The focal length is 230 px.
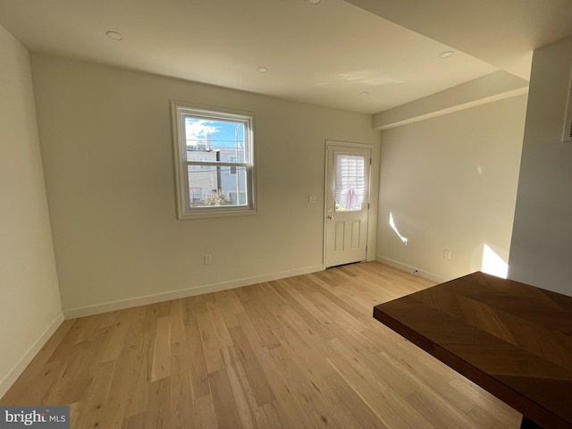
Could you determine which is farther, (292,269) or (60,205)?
(292,269)

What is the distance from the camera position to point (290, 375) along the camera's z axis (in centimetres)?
166

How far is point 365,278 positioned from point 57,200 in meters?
3.71

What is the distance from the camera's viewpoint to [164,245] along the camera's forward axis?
8.72 ft

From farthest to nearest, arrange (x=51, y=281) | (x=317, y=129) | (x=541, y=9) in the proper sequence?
(x=317, y=129) → (x=51, y=281) → (x=541, y=9)

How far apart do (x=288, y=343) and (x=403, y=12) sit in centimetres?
248

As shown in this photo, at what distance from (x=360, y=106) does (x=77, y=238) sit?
384 centimetres

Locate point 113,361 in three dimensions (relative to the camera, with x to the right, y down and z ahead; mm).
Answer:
(-1337, 1142, 1797)

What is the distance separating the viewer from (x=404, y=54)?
2.04 metres

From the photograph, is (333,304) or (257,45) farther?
(333,304)

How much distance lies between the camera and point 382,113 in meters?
3.63

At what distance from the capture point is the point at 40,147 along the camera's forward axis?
2.11 metres

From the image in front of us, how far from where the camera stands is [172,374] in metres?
1.67

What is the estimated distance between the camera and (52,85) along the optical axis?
210 cm

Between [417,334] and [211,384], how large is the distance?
1.48 metres

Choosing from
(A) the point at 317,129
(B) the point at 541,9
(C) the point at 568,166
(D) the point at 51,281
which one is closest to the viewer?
(B) the point at 541,9

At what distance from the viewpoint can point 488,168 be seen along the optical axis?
2.70 m

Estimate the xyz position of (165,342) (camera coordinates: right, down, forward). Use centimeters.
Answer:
(-105, 112, 202)

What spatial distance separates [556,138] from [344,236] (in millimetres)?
2582

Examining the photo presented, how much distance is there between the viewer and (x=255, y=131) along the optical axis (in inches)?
117

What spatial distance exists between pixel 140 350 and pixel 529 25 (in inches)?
142

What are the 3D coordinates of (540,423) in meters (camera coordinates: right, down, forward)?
(0.56, 0.46, 0.51)

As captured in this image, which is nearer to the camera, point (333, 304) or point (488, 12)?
point (488, 12)
